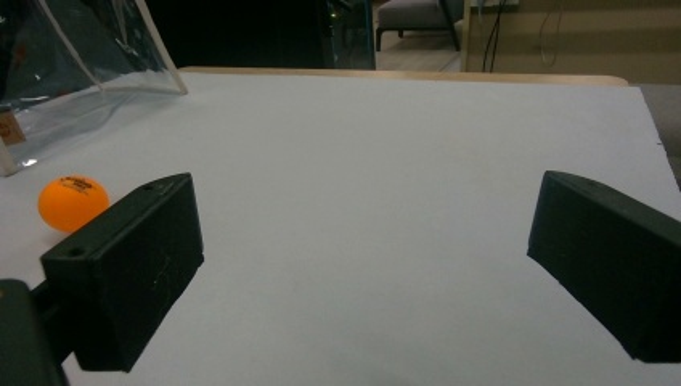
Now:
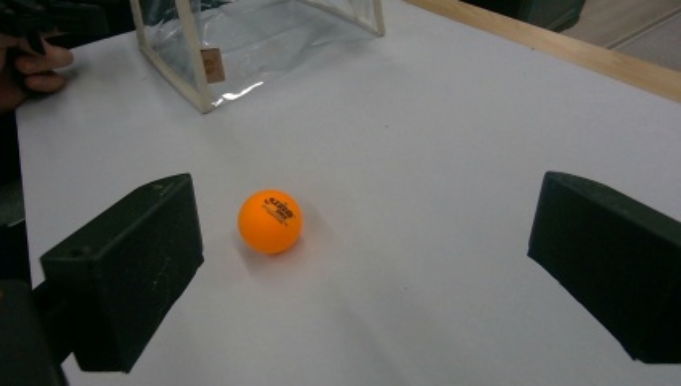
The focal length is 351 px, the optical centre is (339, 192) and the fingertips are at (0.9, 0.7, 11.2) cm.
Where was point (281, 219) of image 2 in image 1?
[80, 189]
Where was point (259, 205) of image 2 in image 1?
[55, 184]
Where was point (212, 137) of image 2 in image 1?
[17, 188]
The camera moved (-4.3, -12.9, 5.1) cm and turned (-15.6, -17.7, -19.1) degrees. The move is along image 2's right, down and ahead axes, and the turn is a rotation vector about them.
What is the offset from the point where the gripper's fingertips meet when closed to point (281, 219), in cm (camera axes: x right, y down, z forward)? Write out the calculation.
Match in image 1: (80, 189)
Lens distortion: small
Corrected for the turn = (80, 189) rotated by (15.6, 17.7, 19.1) degrees = (236, 38)
Disparity in y = 38 − 219 = -181 px
Pixels from centre = 38 − 192 = -154 px
Depth = (focal length × move down − pixels from centre × move ahead) ÷ disparity = (351 × (-12.9) − (-154) × 5.1) ÷ (-181) = (-4527.9 − (-785.4)) ÷ (-181) = -3742.5 ÷ (-181) = 20.7 cm
Right of the camera = (x − centre x) × depth ÷ focal length = (281 − 339) × 20.7 ÷ 351 = -3.4 cm
Down from the camera = (y − centre y) × depth ÷ focal length = (219 − 192) × 20.7 ÷ 351 = 1.6 cm
Offset = (right, down, depth) − fingertips = (-3.4, 1.6, 20.7) − (0.9, 0.7, 11.2) = (-4.3, 0.9, 9.5) cm
Between the fingers? no
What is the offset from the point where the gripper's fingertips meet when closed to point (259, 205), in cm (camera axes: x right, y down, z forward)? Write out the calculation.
Match in image 1: (55, 184)
Lens distortion: small
Corrected for the turn = (55, 184) rotated by (15.6, 17.7, 19.1) degrees = (218, 28)
Disparity in y = 28 − 205 = -177 px
Pixels from centre = 28 − 192 = -164 px
Depth = (focal length × move down − pixels from centre × move ahead) ÷ disparity = (351 × (-12.9) − (-164) × 5.1) ÷ (-177) = (-4527.9 − (-836.4)) ÷ (-177) = -3691.5 ÷ (-177) = 20.9 cm
Right of the camera = (x − centre x) × depth ÷ focal length = (259 − 339) × 20.9 ÷ 351 = -4.8 cm
Down from the camera = (y − centre y) × depth ÷ focal length = (205 − 192) × 20.9 ÷ 351 = 0.8 cm
Offset = (right, down, depth) − fingertips = (-4.8, 0.8, 20.9) − (0.9, 0.7, 11.2) = (-5.7, 0.1, 9.7) cm
Between the fingers? no
